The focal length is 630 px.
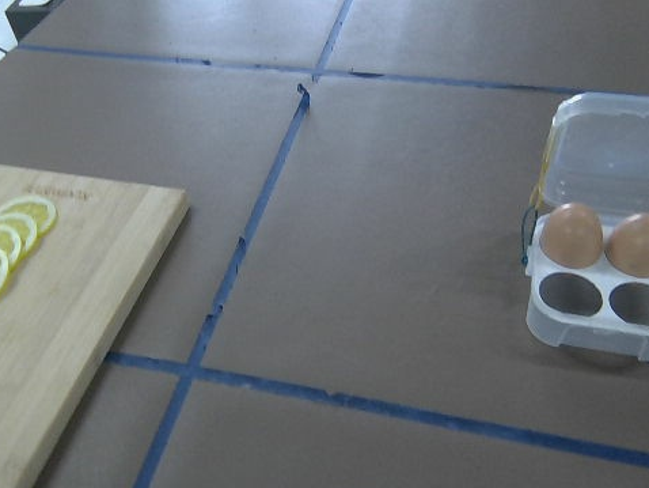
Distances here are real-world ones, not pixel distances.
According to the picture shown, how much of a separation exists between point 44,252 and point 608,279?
431 millimetres

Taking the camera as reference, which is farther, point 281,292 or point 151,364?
point 281,292

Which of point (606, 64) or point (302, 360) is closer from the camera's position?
point (302, 360)

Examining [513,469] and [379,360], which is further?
[379,360]

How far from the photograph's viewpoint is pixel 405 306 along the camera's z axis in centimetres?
47.7

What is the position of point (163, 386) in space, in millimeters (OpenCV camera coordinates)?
(-113, 100, 442)

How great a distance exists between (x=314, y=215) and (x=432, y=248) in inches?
4.18

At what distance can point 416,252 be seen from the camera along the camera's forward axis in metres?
0.514

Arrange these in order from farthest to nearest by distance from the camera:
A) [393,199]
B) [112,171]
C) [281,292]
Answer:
[112,171], [393,199], [281,292]

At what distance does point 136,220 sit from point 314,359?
19.7 cm

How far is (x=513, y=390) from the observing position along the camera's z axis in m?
0.424

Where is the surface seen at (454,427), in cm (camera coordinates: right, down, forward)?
(8.4, 11.9, 41.1)

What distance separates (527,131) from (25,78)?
0.570 m

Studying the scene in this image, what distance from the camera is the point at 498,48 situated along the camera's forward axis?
71.2 cm

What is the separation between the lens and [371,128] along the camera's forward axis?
629 mm

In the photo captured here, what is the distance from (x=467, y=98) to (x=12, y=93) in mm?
511

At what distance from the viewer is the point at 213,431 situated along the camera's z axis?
1.369ft

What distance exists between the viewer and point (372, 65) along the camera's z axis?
70.2 cm

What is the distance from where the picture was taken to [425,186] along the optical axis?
1.860ft

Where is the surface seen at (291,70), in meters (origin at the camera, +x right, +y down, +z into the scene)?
(-0.037, -0.195, 0.709)

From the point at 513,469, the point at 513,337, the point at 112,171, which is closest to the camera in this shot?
the point at 513,469

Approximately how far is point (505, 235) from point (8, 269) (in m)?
0.399

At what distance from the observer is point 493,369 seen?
436 millimetres
